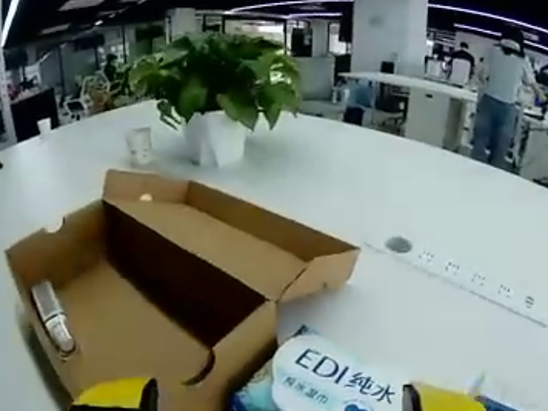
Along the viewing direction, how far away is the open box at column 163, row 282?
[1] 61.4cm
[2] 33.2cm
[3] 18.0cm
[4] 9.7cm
2
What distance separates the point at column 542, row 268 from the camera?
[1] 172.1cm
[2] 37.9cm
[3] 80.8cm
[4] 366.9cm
2
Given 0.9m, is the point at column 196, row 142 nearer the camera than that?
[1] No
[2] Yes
2
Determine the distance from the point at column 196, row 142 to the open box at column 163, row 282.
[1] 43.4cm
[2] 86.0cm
1
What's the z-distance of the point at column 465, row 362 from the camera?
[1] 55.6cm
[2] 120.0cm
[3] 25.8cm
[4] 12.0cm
3
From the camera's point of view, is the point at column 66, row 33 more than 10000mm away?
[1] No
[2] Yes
1
